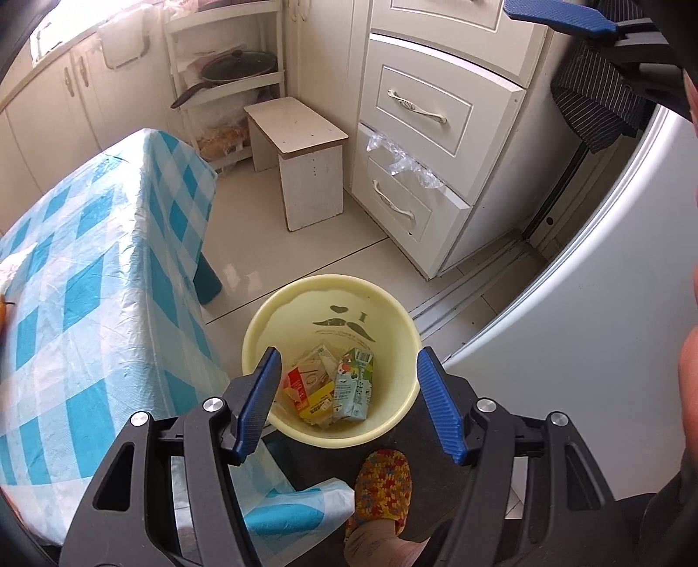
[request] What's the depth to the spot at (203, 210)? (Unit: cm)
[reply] 49.5 cm
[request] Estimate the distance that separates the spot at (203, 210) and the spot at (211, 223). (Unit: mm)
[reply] 271 mm
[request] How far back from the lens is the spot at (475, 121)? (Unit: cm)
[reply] 30.4 cm
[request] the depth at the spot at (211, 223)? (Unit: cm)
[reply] 73.9 cm
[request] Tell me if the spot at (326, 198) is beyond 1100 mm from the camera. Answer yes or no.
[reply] No
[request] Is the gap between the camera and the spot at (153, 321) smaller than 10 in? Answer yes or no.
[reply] Yes
